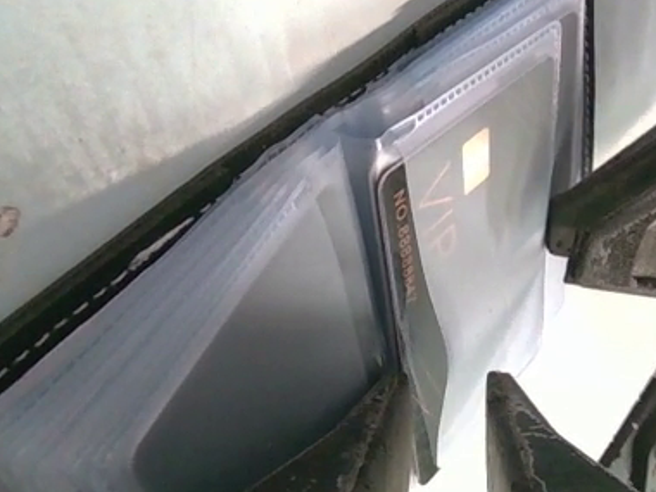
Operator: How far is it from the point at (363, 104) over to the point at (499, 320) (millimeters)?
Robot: It's about 74 mm.
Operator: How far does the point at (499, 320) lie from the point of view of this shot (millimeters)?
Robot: The camera is 171 mm from the point at (499, 320).
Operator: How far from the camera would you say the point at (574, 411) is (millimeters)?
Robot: Roughly 268 mm.
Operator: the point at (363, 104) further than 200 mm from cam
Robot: Nope.
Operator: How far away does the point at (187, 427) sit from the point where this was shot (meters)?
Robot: Estimated at 0.103 m.
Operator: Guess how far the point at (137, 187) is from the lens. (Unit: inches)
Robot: 4.0 in.
